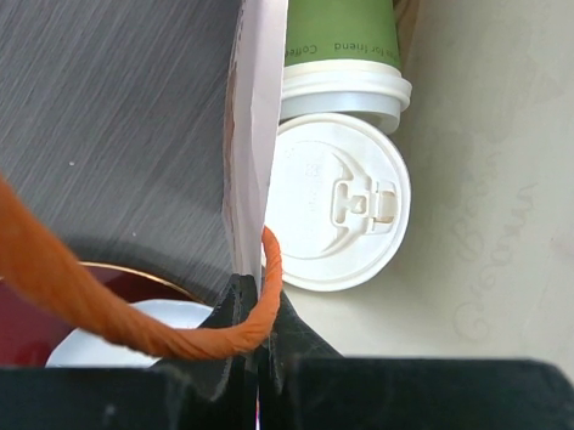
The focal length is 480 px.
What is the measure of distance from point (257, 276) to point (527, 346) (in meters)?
0.12

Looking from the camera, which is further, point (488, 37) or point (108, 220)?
point (108, 220)

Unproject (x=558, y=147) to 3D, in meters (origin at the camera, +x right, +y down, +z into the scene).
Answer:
(0.103, -0.025, 0.185)

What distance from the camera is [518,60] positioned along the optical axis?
0.689 feet

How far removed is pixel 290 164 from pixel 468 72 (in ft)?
0.34

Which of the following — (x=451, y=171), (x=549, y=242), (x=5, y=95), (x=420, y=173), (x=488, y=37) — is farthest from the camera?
(x=5, y=95)

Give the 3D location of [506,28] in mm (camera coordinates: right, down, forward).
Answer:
(98, -84, 219)

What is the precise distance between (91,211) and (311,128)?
8.75 inches

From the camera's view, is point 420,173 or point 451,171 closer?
point 451,171

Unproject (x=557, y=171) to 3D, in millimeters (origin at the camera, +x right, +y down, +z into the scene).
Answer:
(102, -16, 184)

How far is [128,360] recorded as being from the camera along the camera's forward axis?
384mm

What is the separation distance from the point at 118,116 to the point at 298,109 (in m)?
0.18

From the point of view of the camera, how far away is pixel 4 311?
1.252ft

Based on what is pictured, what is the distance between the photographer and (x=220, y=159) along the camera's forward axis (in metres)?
0.38

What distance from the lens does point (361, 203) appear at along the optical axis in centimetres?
23.4

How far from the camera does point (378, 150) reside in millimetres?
231

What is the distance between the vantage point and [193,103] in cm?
36.4

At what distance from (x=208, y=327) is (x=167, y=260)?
306 millimetres

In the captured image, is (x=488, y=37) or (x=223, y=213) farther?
(x=223, y=213)

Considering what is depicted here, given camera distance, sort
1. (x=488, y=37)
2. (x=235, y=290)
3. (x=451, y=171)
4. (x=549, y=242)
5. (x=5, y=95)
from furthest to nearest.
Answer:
(x=5, y=95) > (x=451, y=171) > (x=488, y=37) > (x=549, y=242) > (x=235, y=290)

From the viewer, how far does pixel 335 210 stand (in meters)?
0.23

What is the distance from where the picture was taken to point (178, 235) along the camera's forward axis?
38.9 centimetres

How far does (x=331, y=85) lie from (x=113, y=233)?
230 millimetres
